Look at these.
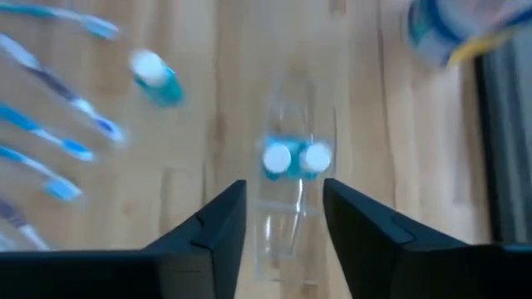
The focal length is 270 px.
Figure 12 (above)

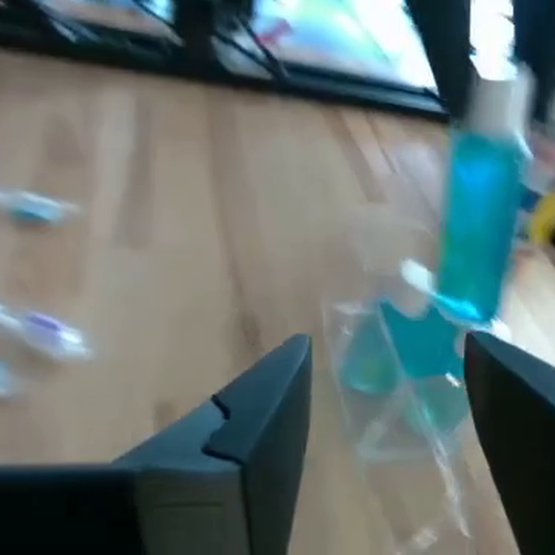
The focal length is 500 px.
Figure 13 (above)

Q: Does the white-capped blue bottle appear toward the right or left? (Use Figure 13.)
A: Right
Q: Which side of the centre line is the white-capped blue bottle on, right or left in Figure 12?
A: Left
